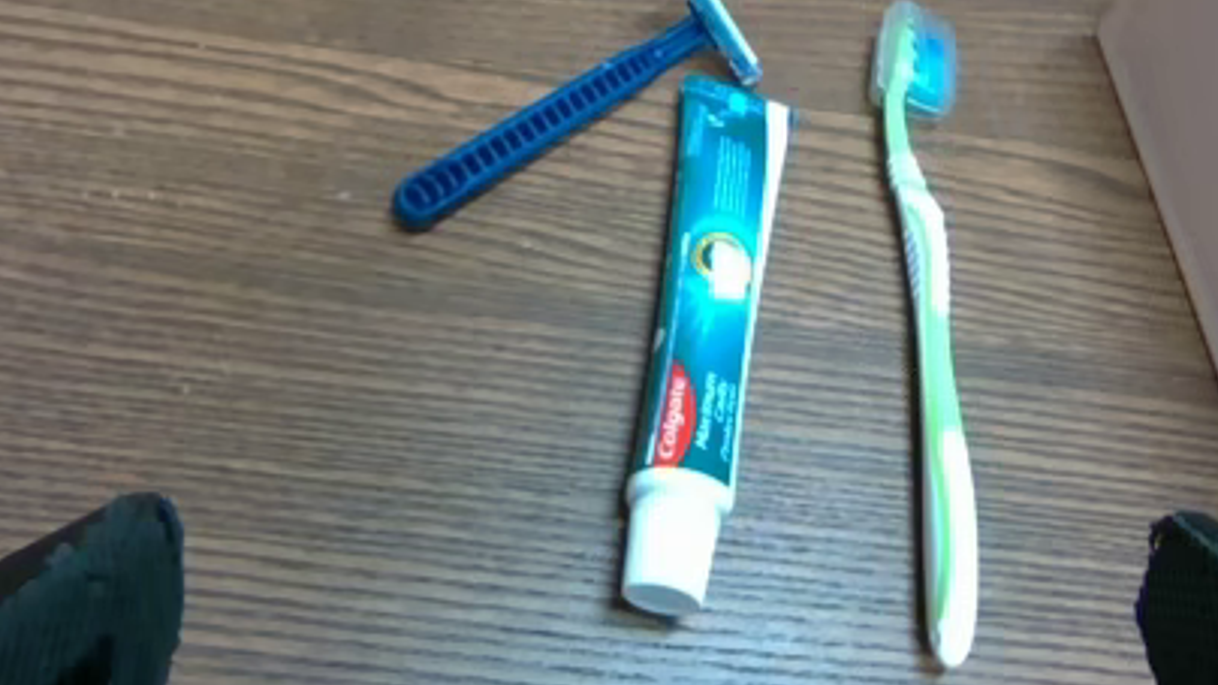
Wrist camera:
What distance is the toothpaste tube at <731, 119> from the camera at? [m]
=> 0.266 m.
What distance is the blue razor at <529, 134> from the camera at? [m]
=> 0.258 m.
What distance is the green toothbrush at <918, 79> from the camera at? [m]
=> 0.297 m.
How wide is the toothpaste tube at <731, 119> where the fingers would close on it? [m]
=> 0.021 m.
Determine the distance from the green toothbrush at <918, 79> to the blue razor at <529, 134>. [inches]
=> 4.7 in.
